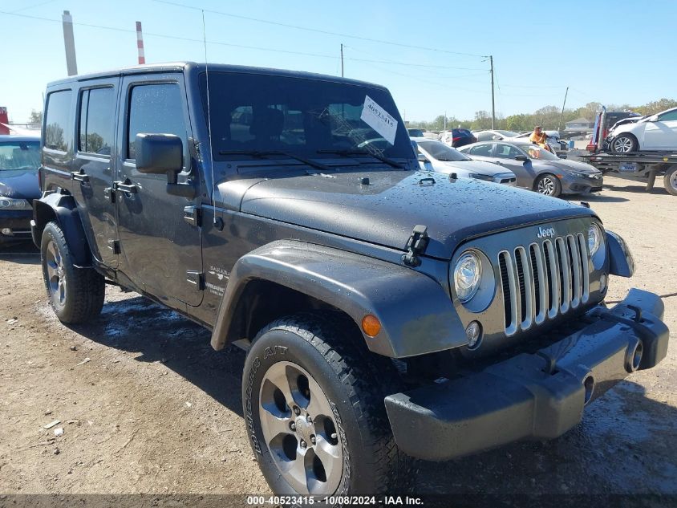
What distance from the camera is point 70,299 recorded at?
185 inches

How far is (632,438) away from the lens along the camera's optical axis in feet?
10.5

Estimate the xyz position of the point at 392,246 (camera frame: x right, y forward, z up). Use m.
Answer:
(0.22, 2.32, 0.03)

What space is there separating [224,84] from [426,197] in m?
1.42

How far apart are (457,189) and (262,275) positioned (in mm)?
1154

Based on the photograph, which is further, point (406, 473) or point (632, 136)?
point (632, 136)

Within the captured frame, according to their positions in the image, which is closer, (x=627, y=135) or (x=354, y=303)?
(x=354, y=303)

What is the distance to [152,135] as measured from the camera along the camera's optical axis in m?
2.97

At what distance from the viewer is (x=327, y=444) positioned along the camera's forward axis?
235cm

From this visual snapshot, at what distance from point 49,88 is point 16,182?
144 inches

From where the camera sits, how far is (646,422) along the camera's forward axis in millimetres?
3389

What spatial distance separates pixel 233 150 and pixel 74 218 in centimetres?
212

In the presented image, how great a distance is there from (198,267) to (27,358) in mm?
2075

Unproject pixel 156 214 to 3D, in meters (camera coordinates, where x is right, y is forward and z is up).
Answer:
(-1.13, 3.48, 0.24)

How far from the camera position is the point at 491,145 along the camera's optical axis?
1437cm

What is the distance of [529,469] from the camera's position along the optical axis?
2.92 metres

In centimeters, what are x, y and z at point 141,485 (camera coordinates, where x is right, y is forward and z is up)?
(-97, 278, -115)

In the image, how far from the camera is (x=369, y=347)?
6.68 feet

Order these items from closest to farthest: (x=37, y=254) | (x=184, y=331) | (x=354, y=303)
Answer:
(x=354, y=303) → (x=184, y=331) → (x=37, y=254)

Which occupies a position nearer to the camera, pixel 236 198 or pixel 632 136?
pixel 236 198

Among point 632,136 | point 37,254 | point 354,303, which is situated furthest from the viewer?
point 632,136

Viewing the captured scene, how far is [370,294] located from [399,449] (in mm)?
598

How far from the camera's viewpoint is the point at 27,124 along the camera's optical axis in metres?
21.7
